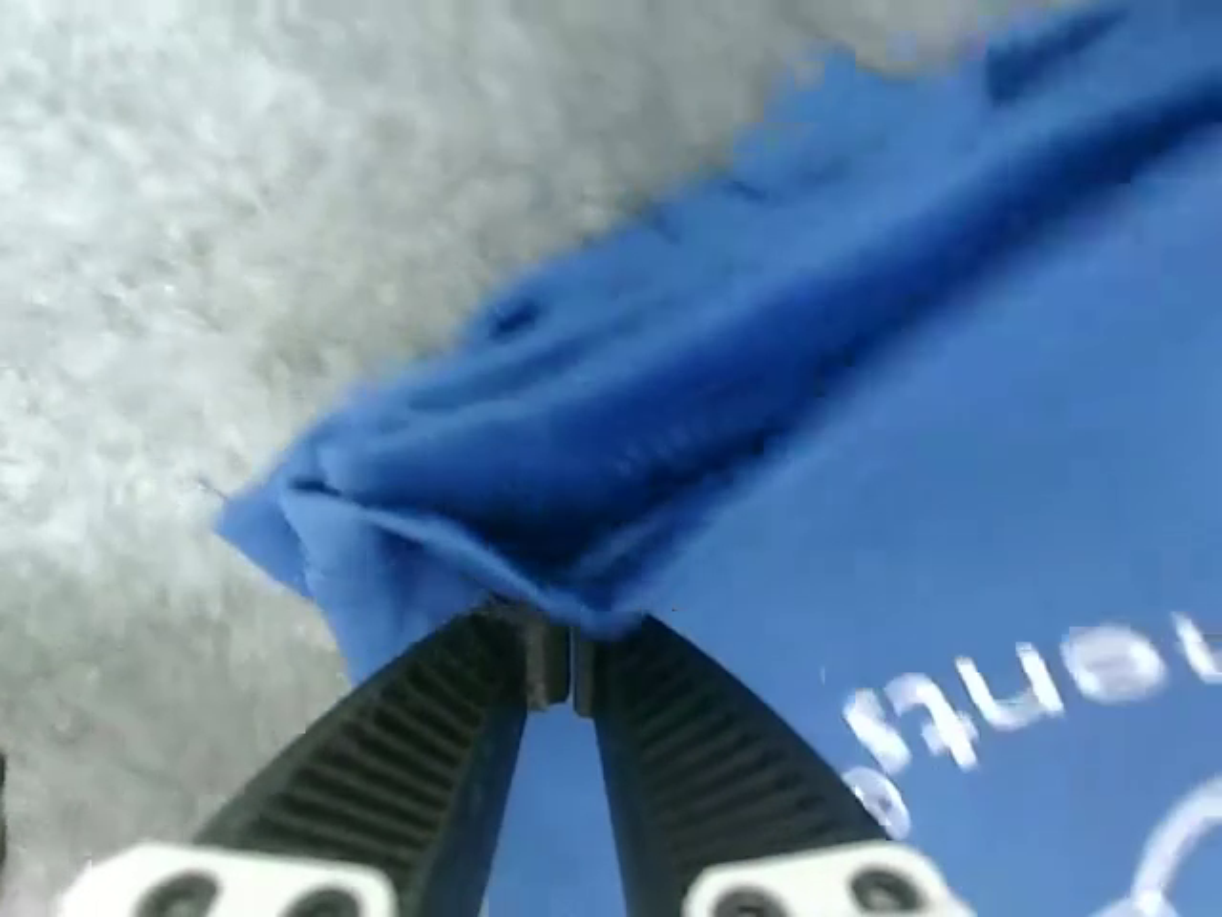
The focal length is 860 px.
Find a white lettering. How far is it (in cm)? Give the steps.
Position in the image: (1114, 663)
Endpoints: (1071, 672), (1158, 654)
Span in pixels = √((1158 − 1071)² + (672 − 654)²) = 89 px
Physical span ≈ 1.3 cm
Depth = focal length × physical span / span in pixels = 860 × 1.3 / 89 = 12.6 cm
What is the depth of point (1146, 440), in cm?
11.8
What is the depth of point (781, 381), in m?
0.113
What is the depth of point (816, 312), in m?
0.107
